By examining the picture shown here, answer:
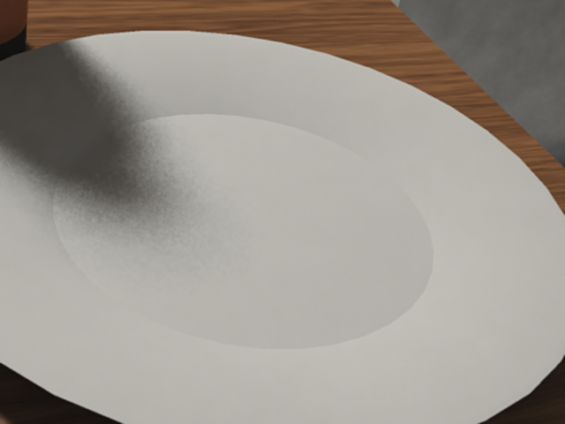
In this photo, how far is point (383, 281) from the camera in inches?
13.47

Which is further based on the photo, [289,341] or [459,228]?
[459,228]

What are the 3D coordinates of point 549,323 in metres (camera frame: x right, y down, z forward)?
(0.084, 0.035, 0.324)

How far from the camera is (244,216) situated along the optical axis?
357mm

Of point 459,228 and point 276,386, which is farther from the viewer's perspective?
point 459,228

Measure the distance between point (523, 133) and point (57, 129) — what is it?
0.673 ft

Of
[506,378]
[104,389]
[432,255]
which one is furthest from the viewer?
[432,255]

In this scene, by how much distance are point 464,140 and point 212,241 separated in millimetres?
124

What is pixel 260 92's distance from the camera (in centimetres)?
42.1

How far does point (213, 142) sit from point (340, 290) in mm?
90

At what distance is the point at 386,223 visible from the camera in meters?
0.370

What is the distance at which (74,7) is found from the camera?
1.554 feet

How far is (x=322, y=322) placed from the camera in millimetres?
320

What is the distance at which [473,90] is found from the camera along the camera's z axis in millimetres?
479

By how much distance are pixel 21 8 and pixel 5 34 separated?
1.3 cm

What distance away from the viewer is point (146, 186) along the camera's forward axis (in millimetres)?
361

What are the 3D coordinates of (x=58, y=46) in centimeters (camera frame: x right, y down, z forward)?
(-8.9, -6.6, 40.9)
